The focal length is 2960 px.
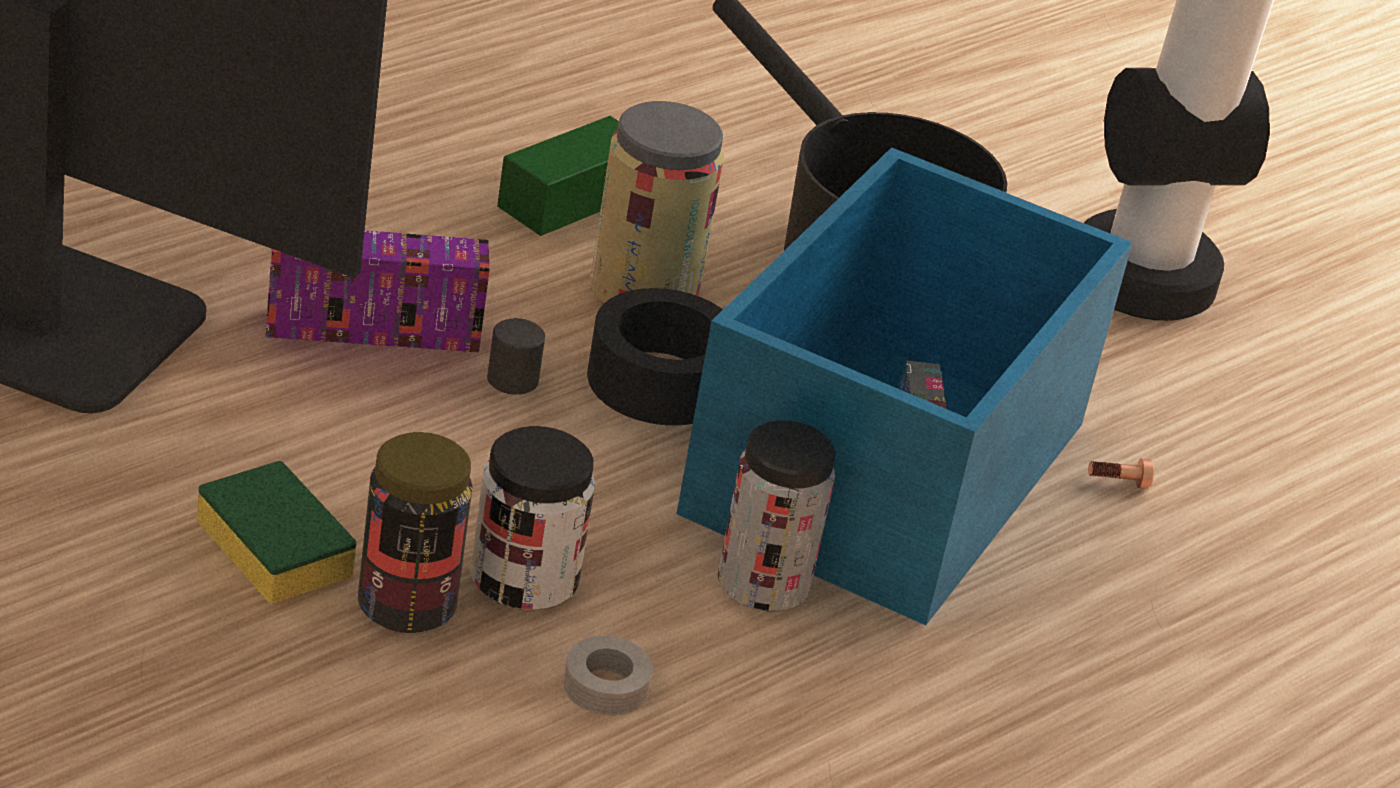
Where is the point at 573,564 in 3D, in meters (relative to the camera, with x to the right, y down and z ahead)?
(-0.086, 0.116, 2.009)

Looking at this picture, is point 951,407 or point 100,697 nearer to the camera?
point 100,697

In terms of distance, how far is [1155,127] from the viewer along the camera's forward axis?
233.9 cm

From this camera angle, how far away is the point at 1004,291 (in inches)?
88.99

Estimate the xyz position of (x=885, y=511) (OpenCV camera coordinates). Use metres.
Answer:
(0.128, 0.081, 2.040)

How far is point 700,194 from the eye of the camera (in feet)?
7.429

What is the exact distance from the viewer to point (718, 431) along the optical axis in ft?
6.812

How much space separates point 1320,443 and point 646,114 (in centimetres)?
58.8

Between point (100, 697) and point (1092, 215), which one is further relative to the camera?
point (1092, 215)

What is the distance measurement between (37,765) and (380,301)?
52.0 centimetres

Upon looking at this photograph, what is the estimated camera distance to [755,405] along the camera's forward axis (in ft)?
6.725

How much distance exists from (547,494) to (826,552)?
0.756ft

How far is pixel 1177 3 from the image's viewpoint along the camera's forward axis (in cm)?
232.7

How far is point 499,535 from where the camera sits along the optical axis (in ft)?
6.508

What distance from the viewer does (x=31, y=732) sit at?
1853 millimetres

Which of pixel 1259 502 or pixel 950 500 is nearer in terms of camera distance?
pixel 950 500

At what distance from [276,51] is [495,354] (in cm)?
32.1
